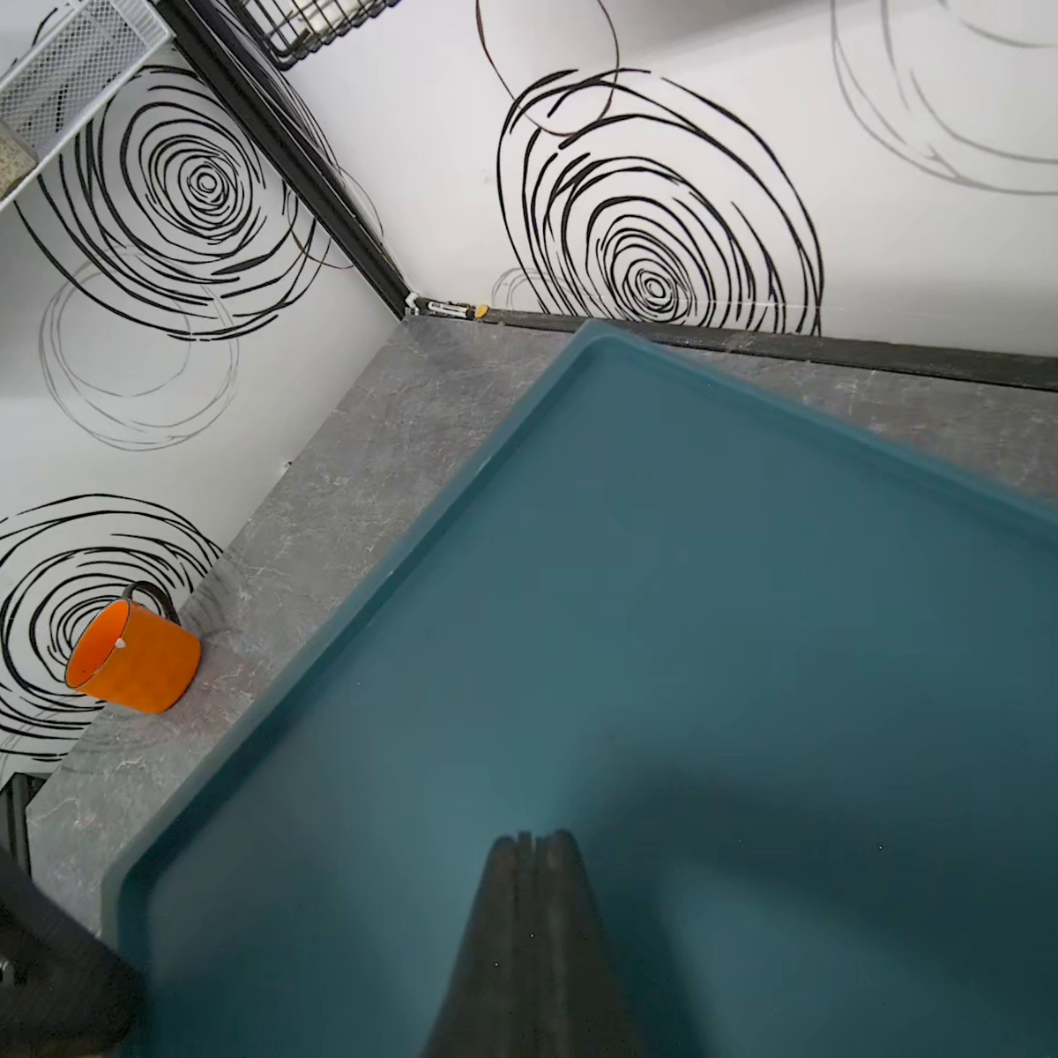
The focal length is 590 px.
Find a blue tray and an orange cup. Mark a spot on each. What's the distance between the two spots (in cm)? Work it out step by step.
Blue tray: at (967, 787), depth ≈ 8.5 cm
Orange cup: at (132, 663), depth ≈ 56.6 cm
Gap in the image plane ≈ 45.2 cm
Depth gap = 56.6 - 8.5 = 48.1 cm
Total distance = √(gap in the image plane² + depth gap²) = √(45.2² + 48.1²) = 66.0 cm
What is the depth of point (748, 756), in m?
0.101
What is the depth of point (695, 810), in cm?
10.1
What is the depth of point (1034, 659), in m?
0.090
